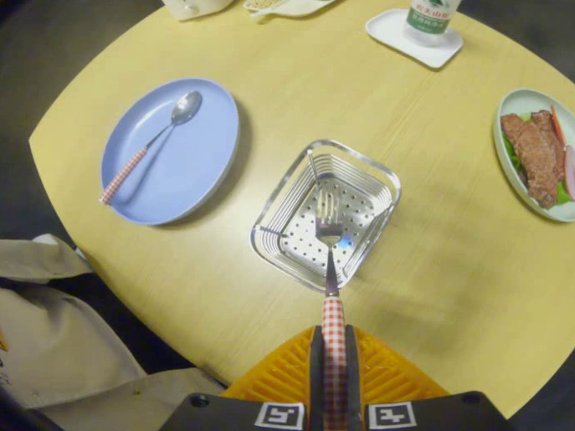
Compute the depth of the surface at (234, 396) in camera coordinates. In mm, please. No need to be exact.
I'd say 77 millimeters.
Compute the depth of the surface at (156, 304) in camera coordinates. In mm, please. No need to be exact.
I'd say 313 millimeters.
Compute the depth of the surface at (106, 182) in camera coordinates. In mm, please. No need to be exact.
I'd say 320 millimeters.
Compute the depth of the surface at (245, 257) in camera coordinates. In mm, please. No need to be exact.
I'd say 295 millimeters.
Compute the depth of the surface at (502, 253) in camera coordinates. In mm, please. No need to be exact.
I'd say 239 millimeters.
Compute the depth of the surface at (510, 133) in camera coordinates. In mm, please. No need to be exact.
I'd say 228 millimeters.
